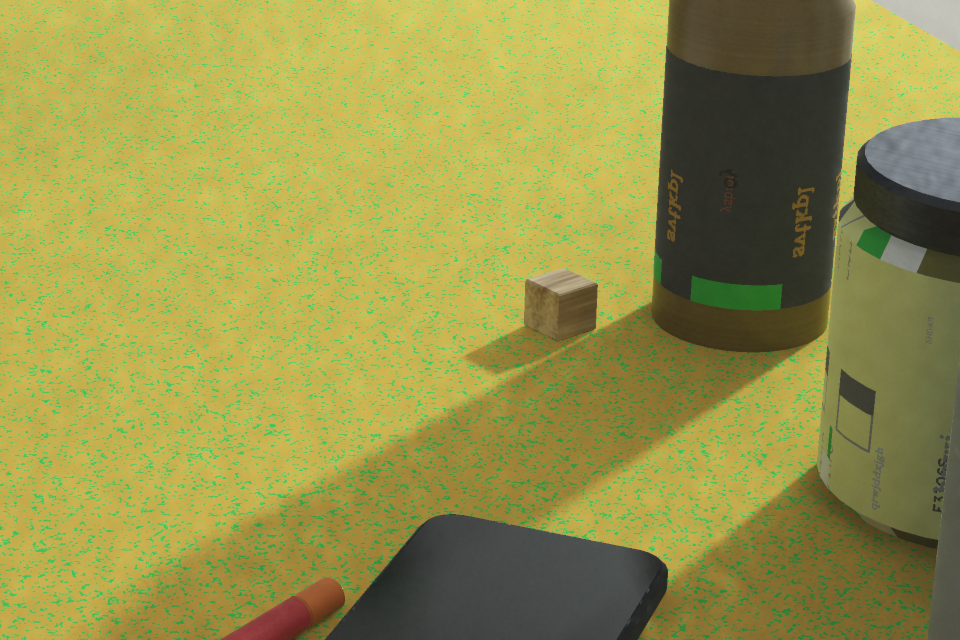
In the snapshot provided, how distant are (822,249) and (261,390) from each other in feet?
0.617

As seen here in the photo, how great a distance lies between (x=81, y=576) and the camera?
2.057 feet

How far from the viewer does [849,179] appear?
92.5cm

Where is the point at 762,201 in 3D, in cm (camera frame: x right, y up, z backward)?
(9.0, 3.8, -74.9)

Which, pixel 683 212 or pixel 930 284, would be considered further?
pixel 683 212

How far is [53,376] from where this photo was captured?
74.1cm

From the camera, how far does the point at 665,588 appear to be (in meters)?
0.622

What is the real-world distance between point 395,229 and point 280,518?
0.737 feet

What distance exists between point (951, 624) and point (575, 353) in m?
0.298

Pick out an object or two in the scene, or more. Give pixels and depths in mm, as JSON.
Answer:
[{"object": "cube", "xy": [560, 304], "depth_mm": 769}]

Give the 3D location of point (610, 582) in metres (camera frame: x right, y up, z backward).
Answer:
(0.034, -0.068, -0.614)

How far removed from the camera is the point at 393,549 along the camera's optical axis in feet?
2.114

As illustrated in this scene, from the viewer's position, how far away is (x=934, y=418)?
0.631 metres

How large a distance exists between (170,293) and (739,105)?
207 mm

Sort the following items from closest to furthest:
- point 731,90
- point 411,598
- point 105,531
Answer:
1. point 411,598
2. point 105,531
3. point 731,90

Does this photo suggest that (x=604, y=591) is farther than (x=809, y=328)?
No

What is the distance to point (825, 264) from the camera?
0.772 metres

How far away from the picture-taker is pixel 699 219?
2.488 ft
